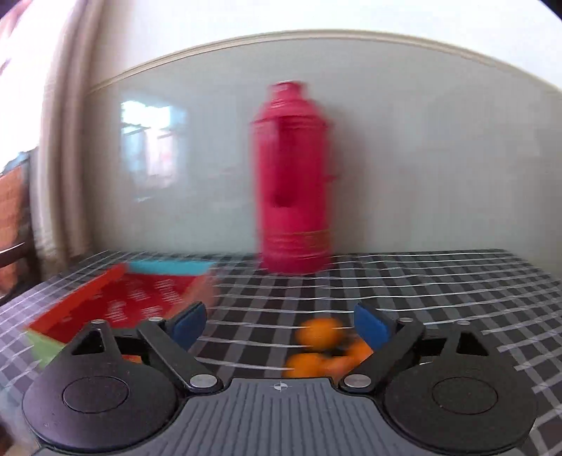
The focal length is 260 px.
[request] Roughly how far is the surface at <189, 252> from the tall red thermos @ <293, 182> in the actual scene?
(1) 35.6 cm (2) 19.1 cm (3) 10.3 cm (4) 66.4 cm
[reply] (1)
[request] Compute the norm of the vector from the surface at <210, 310> to the surface at <104, 60>.
(1) 122.8 cm (2) 60.9 cm (3) 86.5 cm
[reply] (3)
[request] What distance is the tall red thermos @ <293, 182> from the camera at?
(1) 392.4 cm (2) 187.0 cm (3) 89.1 cm (4) 42.5 cm
[reply] (4)
[request] Along the viewing direction, how far away is the surface at <272, 264>?
(1) 32.1 cm (2) 105.6 cm (3) 47.7 cm (4) 71.0 cm
[reply] (3)
[request] How much distance separates the camera from the surface at <229, 155>?
(1) 30.2 cm (2) 57.8 cm
[reply] (2)
[request] I need to know which is nearer the camera, the surface at <144, 206> or the surface at <210, 310>.
(1) the surface at <144, 206> (2) the surface at <210, 310>
[reply] (2)
